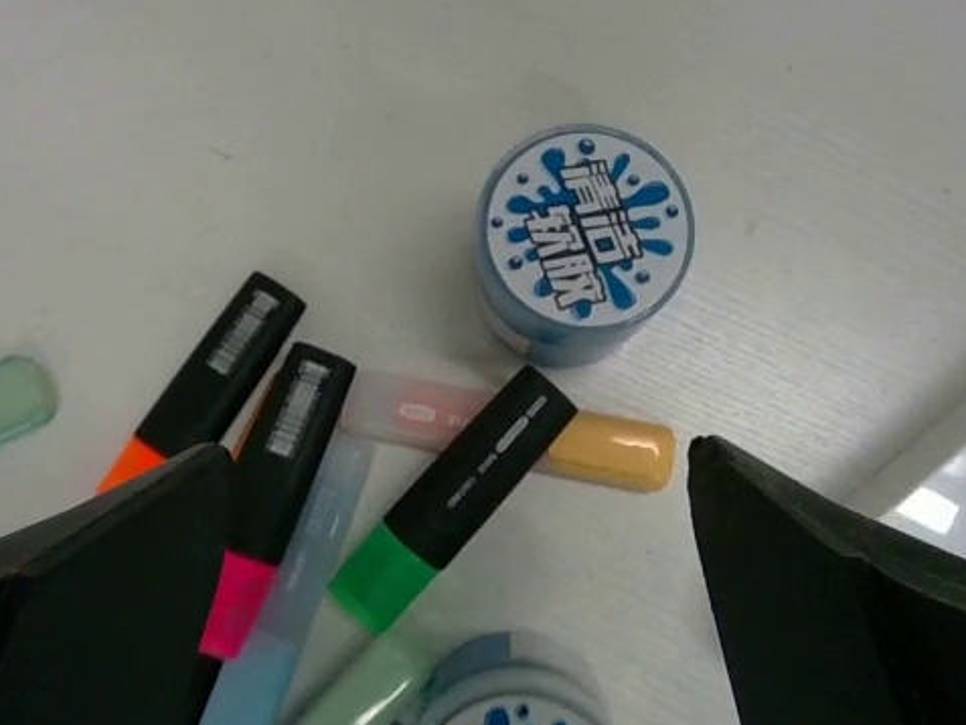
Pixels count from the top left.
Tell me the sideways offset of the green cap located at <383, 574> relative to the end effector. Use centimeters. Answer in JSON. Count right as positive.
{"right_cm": -2.9}
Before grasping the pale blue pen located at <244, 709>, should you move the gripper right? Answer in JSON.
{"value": false}
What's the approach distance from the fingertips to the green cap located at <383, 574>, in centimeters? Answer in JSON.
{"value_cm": 3.5}
